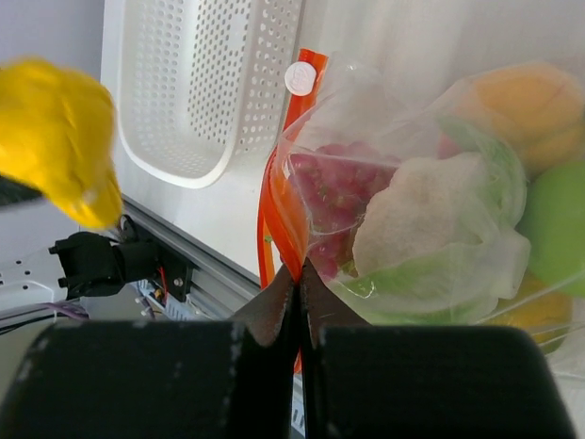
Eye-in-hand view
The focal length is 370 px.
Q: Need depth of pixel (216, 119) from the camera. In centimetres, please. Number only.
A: 48.7
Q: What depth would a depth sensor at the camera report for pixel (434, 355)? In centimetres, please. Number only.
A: 3.2
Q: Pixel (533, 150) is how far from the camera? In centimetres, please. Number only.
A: 24.0
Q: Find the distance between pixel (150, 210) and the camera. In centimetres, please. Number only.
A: 62.8
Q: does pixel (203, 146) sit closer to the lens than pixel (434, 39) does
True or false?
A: False.
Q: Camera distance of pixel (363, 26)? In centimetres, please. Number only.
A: 35.2
